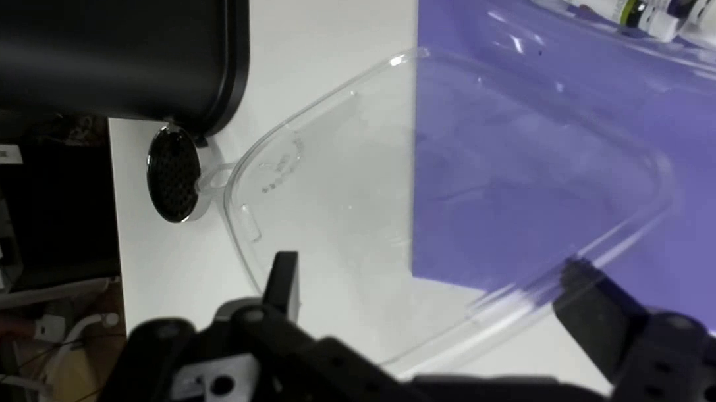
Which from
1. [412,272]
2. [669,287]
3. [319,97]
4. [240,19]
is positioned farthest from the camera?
[240,19]

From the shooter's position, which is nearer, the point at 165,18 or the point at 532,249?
the point at 532,249

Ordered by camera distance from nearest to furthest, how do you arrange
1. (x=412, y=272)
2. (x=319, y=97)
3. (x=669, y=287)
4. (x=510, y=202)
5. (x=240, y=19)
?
(x=669, y=287) → (x=510, y=202) → (x=412, y=272) → (x=319, y=97) → (x=240, y=19)

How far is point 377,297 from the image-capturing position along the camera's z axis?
354 mm

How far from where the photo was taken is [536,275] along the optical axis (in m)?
0.281

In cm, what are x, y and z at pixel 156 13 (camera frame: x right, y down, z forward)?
(-15.5, -14.4, 37.2)

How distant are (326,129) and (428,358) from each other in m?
0.183

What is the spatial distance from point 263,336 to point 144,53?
1.090ft

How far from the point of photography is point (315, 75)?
37.2 centimetres

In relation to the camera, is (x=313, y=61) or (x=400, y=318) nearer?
(x=400, y=318)

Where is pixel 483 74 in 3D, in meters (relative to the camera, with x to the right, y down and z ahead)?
(0.074, -0.074, 0.289)

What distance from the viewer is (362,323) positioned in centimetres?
36.6

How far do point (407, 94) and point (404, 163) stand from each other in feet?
0.149

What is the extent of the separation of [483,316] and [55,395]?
2.384 m

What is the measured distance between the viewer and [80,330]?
1.978 metres

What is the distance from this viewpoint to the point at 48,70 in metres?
0.332

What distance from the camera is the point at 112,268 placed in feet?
5.373

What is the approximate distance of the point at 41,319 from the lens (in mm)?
2006

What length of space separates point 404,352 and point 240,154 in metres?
0.226

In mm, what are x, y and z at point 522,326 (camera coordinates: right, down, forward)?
(97, 74, 288)

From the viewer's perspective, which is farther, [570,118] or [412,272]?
[412,272]

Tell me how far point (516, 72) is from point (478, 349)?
0.558 ft

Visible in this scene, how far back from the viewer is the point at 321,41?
1.199 feet
